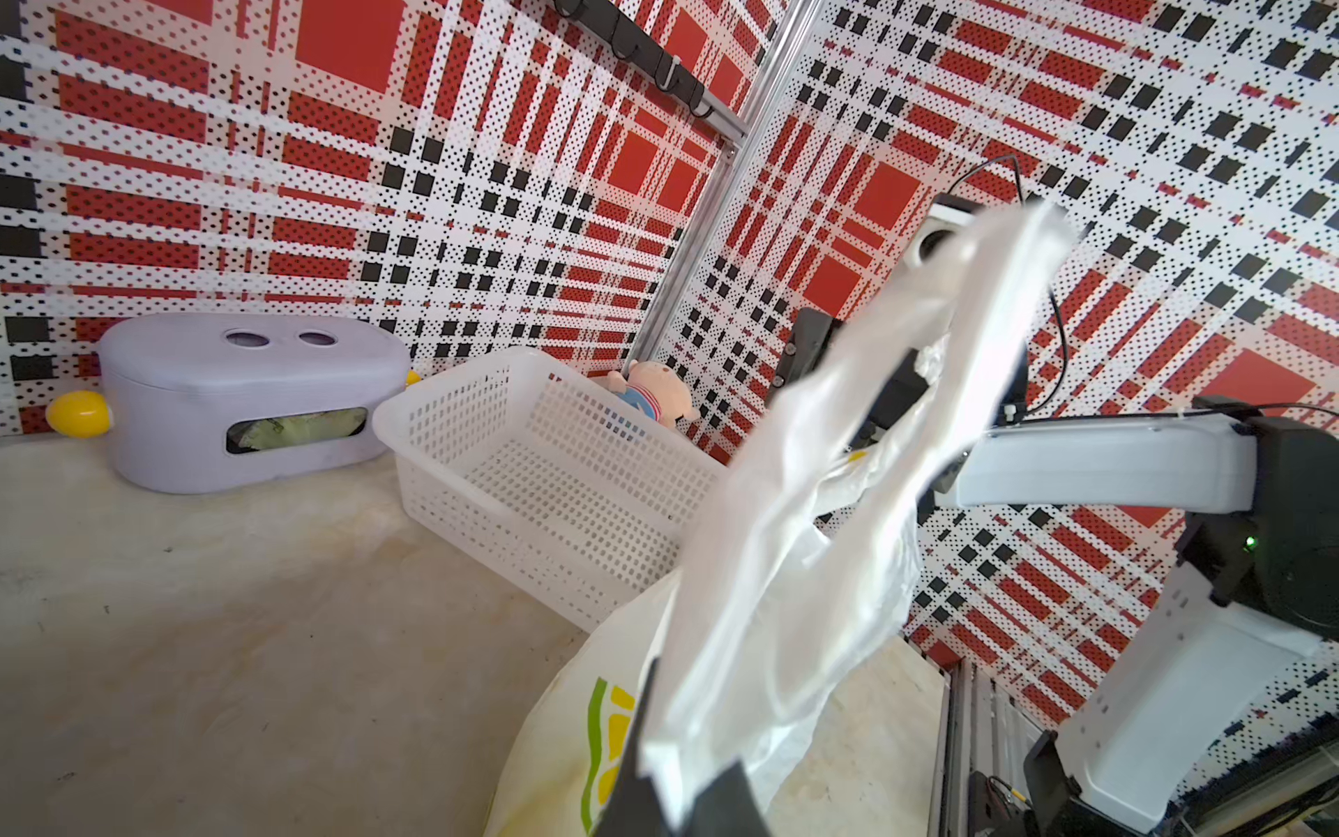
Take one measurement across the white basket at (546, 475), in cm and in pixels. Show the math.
Real size ≈ 24.8 cm
Edges: (478, 560), (594, 382)
Size in the image = √((594 − 478)² + (560 − 382)²) = 212 px
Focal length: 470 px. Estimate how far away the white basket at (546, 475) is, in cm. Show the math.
Depth = focal length × real size / size in the image = 470 × 24.8 / 212 = 55.0 cm
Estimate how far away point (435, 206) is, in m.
0.52
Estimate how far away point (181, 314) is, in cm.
37.1
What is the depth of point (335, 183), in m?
0.44
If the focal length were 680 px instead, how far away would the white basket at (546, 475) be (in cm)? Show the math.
Depth = focal length × real size / size in the image = 680 × 24.8 / 212 = 79.5 cm
